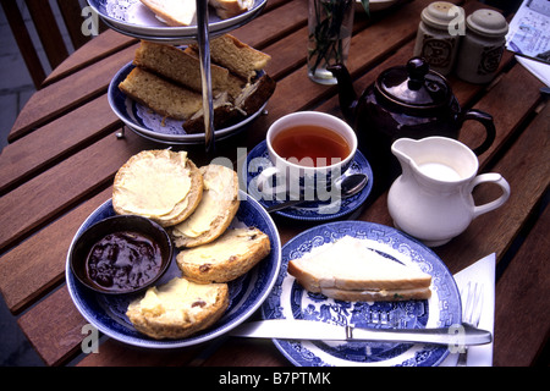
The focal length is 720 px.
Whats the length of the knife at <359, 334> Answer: 22.1 cm
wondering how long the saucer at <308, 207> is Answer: 12.5 cm
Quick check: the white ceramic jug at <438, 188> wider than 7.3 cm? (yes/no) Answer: Yes
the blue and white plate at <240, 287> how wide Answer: 17.6 cm
